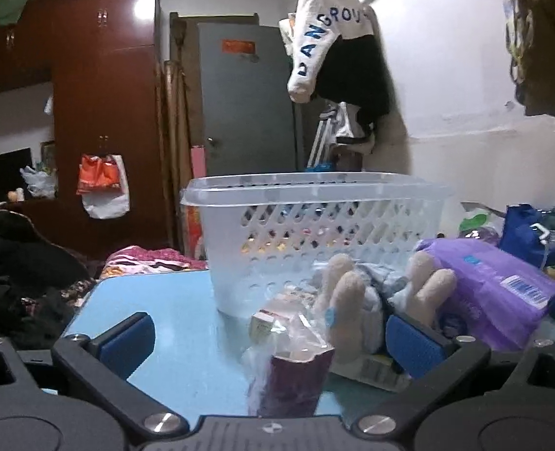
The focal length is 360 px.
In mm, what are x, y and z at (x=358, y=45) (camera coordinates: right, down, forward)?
(373, -819, 1479)

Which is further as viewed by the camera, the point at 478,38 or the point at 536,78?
the point at 478,38

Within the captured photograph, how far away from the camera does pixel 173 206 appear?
2636 millimetres

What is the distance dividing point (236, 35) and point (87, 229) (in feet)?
6.25

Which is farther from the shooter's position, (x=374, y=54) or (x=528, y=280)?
(x=374, y=54)

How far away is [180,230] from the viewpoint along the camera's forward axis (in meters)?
2.68

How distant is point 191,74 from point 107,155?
3.227ft

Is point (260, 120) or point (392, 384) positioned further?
point (260, 120)

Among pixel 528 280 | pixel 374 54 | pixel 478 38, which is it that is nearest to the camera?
pixel 528 280

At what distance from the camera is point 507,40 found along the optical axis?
0.70 meters

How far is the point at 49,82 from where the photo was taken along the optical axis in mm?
2439

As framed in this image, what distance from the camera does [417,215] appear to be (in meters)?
0.36

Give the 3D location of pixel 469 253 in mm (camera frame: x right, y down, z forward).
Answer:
(150, 21, 255)

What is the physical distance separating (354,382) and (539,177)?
0.92 metres

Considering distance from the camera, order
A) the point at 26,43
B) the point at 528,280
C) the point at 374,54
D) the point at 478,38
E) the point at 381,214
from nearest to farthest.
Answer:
1. the point at 528,280
2. the point at 381,214
3. the point at 478,38
4. the point at 374,54
5. the point at 26,43

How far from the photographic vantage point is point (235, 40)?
2.66m

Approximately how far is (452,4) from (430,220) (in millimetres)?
1112

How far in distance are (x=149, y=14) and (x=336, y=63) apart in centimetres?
160.9

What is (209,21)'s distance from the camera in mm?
2728

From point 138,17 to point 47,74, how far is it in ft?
2.79

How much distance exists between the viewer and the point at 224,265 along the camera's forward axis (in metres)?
0.35

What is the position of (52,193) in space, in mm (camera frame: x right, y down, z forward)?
(-1675, -246, 2325)

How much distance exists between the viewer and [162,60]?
2707 millimetres
